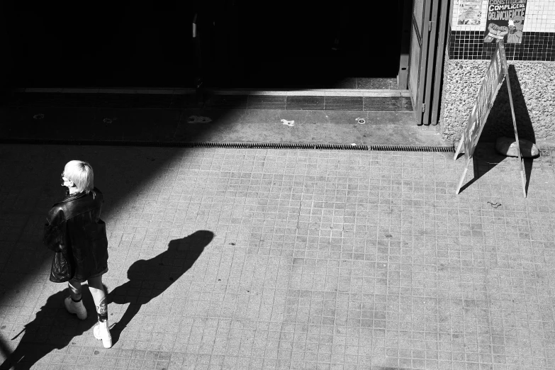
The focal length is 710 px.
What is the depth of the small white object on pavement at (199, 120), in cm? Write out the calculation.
Opposite edges: (187, 119), (211, 119)
Real size ≈ 30.3 cm
Apparent size = 211 - 187 = 24 px
Depth = focal length × real size / apparent size = 710 × 30.3 / 24 = 896.4 cm
